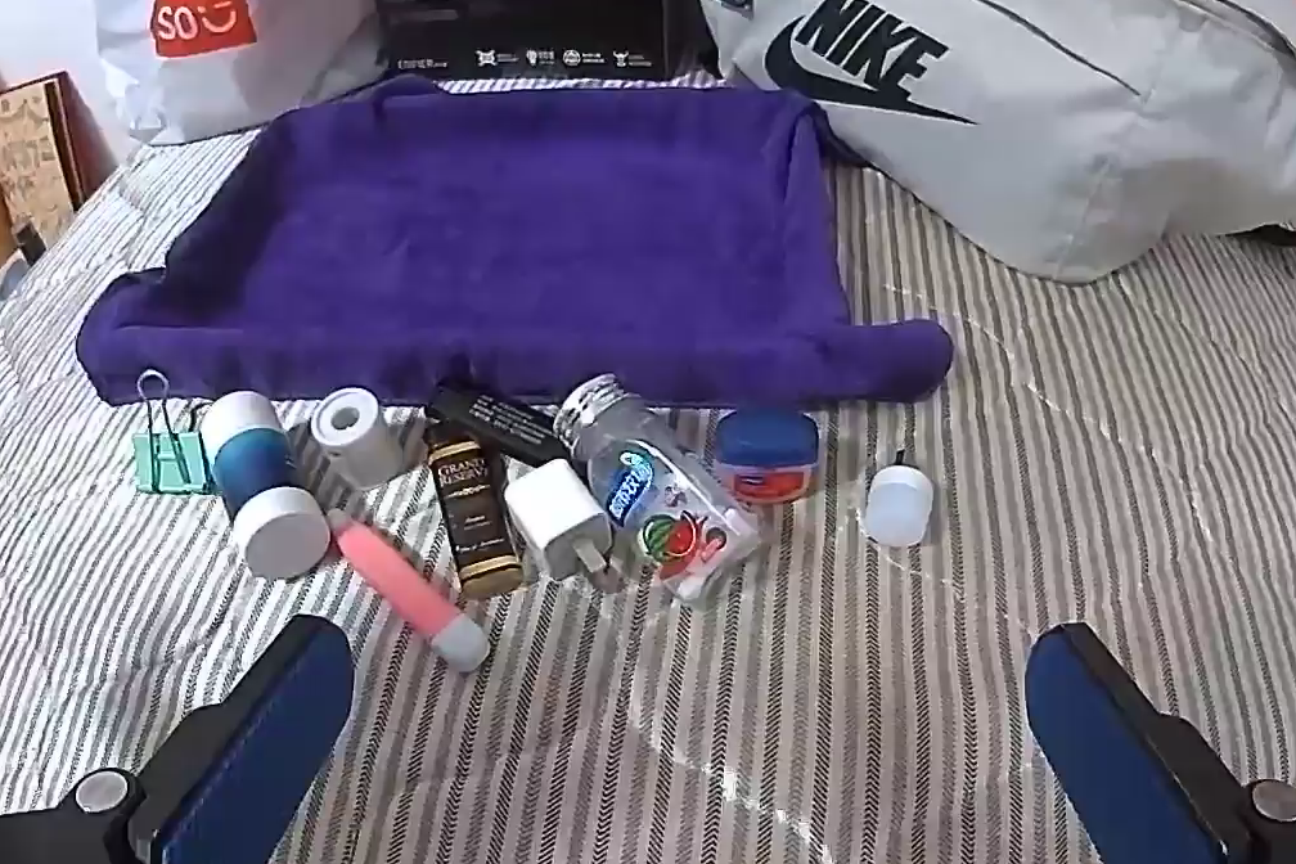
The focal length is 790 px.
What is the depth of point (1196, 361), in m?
0.34
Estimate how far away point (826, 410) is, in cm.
31.7
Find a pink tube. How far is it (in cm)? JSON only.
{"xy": [457, 639], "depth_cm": 24.1}
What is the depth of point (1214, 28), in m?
0.25
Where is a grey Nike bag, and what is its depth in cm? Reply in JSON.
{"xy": [1007, 18], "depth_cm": 31.7}
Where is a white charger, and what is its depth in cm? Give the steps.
Position in the image: (557, 518)
Edges: (528, 469), (596, 577)
Size in pixels = √((596 − 528)² + (577 − 469)²) = 128 px
Actual size ≈ 4.4 cm
Distance from the camera = focal length × actual size / size in pixels = 790 × 4.4 / 128 = 27.2 cm
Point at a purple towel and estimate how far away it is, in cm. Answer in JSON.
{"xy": [400, 233], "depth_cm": 39.7}
